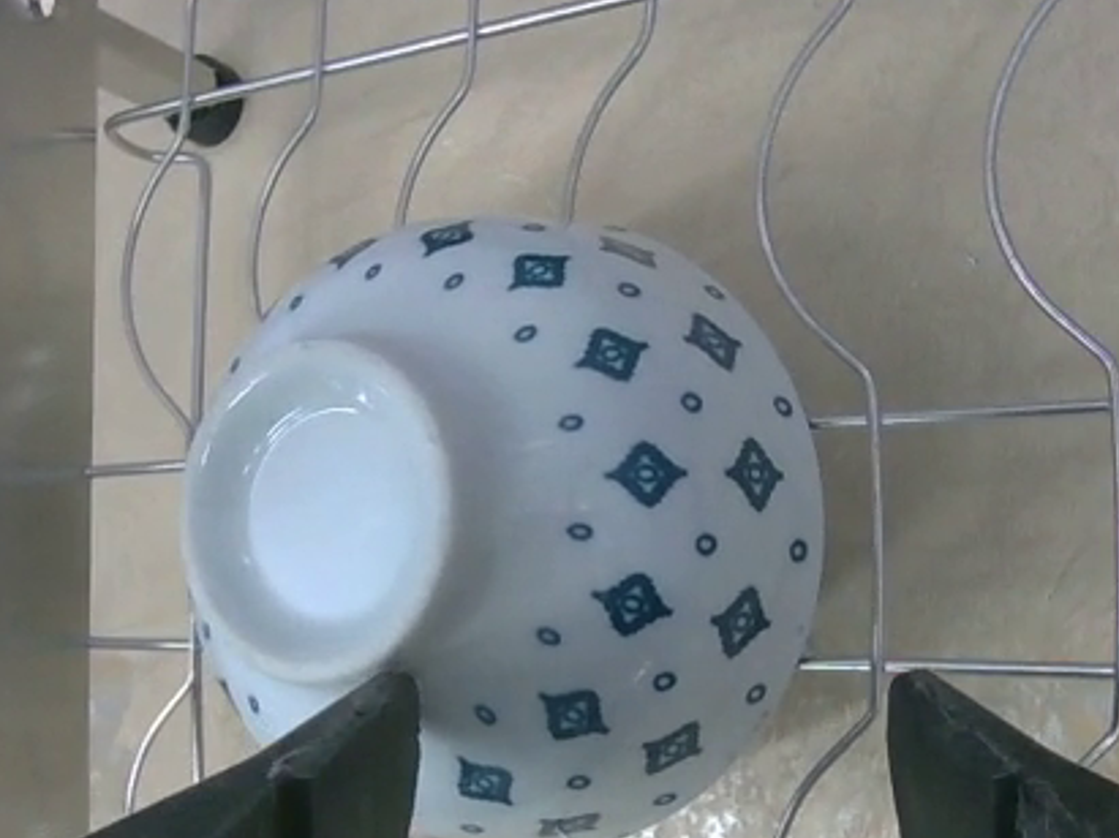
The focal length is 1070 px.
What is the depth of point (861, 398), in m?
0.227
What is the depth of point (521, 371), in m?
0.142
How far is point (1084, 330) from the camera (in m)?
0.208
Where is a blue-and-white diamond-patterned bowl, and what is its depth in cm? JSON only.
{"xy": [507, 529], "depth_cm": 13.8}
